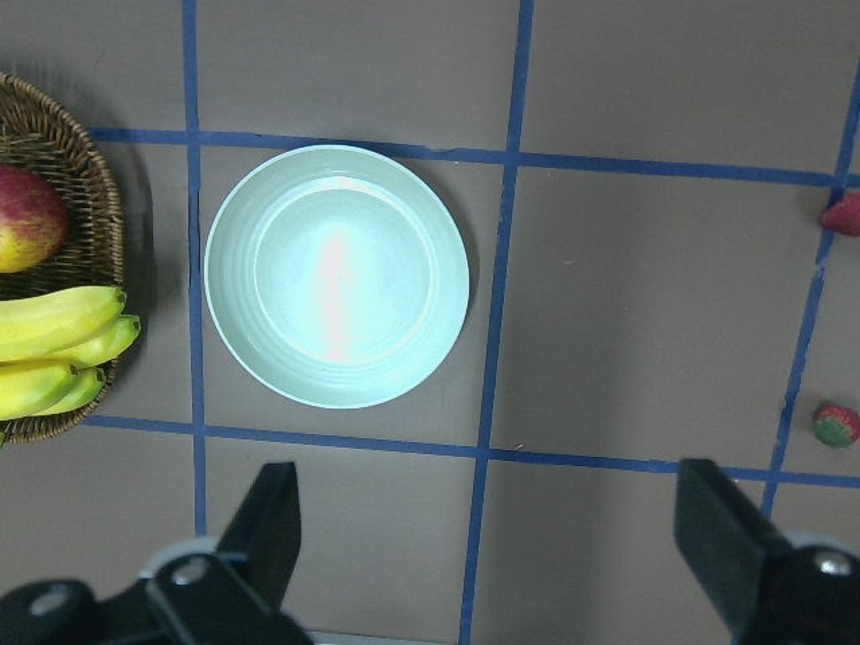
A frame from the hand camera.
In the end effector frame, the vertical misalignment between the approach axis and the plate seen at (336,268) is 0.011 m up.
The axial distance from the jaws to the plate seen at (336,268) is 0.330 m.
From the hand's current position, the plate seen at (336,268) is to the left.
